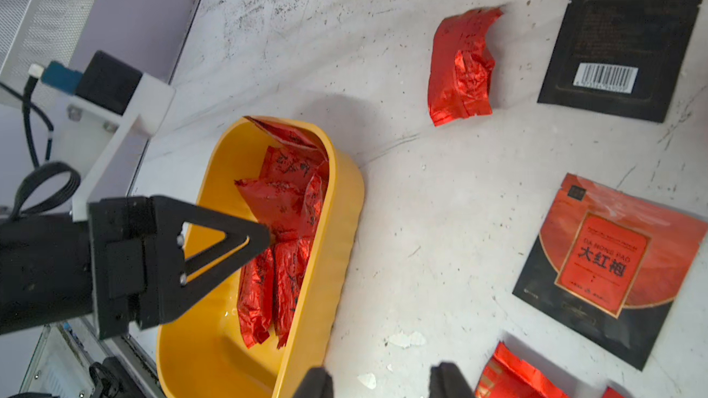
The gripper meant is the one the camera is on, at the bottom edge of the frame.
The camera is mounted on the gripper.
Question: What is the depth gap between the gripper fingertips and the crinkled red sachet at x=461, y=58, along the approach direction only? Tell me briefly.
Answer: 226 mm or so.

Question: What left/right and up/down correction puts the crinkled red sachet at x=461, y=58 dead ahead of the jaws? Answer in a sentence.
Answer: Jog 62 mm right and 39 mm up.

